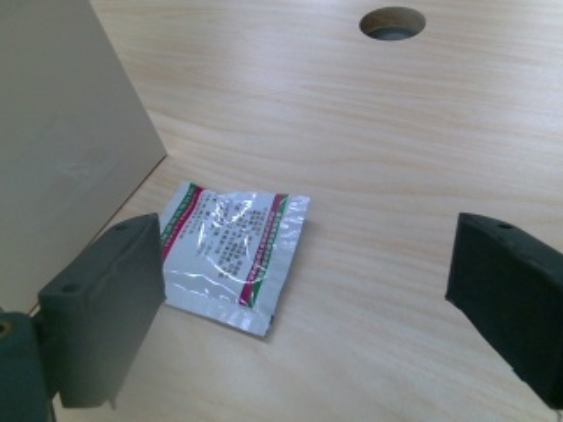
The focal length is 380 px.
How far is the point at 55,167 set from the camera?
0.179 metres

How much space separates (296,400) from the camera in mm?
153

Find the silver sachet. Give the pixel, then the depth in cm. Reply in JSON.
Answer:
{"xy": [233, 255], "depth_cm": 18.6}

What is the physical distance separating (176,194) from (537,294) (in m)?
0.185

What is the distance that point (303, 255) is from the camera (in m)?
0.189

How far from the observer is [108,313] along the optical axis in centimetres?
7.0

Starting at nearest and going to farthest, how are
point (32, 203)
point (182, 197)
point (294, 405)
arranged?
point (294, 405), point (32, 203), point (182, 197)

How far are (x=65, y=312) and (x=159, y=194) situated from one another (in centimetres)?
17.0

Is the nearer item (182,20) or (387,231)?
(387,231)

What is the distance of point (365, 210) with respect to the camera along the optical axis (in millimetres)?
199

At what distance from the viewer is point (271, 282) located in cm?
17.6

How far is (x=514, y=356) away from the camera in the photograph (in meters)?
0.077

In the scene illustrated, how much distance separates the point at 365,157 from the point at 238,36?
6.70 inches

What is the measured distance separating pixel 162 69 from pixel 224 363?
0.237 meters

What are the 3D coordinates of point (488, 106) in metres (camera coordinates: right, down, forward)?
(0.122, -0.062, 0.229)

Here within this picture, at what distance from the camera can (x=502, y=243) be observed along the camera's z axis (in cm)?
8.0

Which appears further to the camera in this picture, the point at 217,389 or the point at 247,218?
the point at 247,218

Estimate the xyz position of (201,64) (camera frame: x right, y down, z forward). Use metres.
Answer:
(-0.063, -0.116, 0.299)
